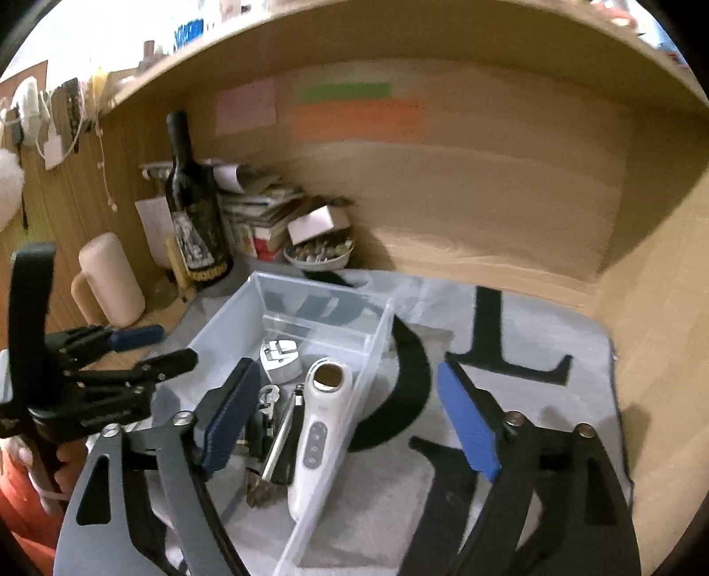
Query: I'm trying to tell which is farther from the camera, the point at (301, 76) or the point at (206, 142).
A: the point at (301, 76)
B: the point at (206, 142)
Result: B
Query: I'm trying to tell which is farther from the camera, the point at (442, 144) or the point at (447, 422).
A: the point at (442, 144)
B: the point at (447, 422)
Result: A
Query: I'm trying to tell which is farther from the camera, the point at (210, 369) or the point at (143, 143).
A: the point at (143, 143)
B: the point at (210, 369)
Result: A
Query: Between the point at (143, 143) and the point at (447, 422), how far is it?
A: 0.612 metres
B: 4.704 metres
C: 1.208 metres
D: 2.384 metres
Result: A
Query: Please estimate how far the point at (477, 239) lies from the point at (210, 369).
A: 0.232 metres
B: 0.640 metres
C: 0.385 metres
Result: C
